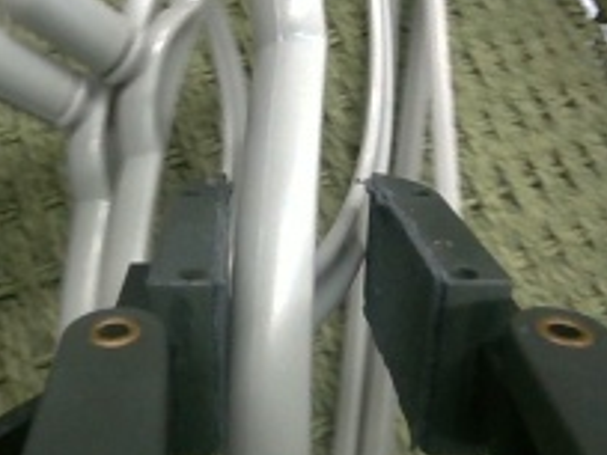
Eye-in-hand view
Am I right that the spot at pixel column 465, row 301 is closer to the camera than the spot at pixel column 81, row 19, or not? Yes
The spot at pixel column 492, row 4 and the spot at pixel column 81, row 19: distance in centimetres? 17.8 cm
How far from the camera would you say the spot at pixel column 129, row 147 is in centimetres? 12.8 cm
Need depth of the spot at pixel column 492, row 4 from the camera. Report lengths in centimetres. 24.6 cm
Which sits further from the lens, the spot at pixel column 412, row 10 or the spot at pixel column 540, row 394? The spot at pixel column 412, row 10
Compute the depth of the spot at pixel column 200, row 75 in camera coordinates. Report lengths in centimetres. 21.3 cm
